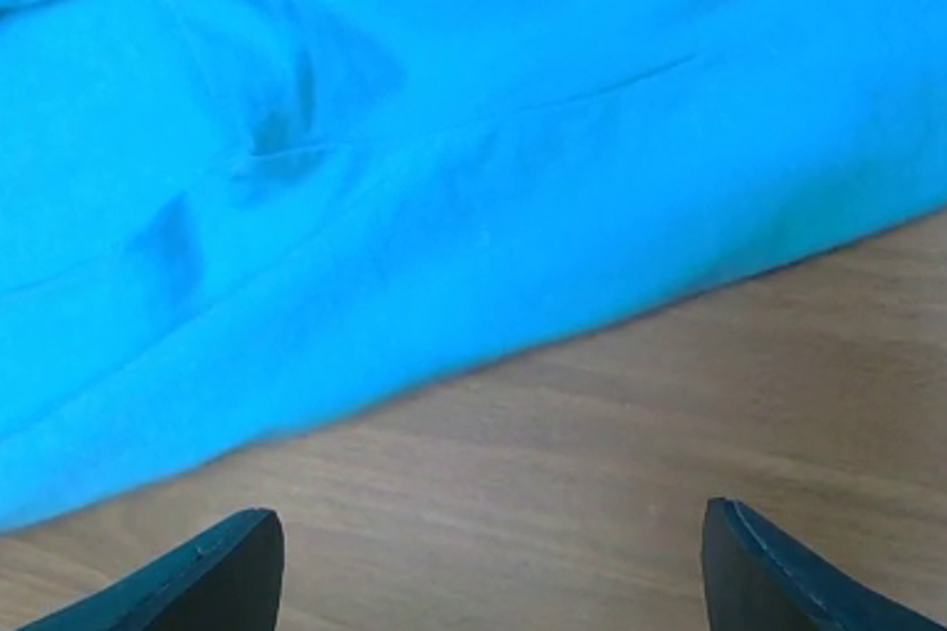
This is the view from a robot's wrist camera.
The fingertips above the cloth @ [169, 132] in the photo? no
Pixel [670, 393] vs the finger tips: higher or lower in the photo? higher
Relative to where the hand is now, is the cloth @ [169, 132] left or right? left
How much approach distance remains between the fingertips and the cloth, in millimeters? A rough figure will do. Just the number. 149
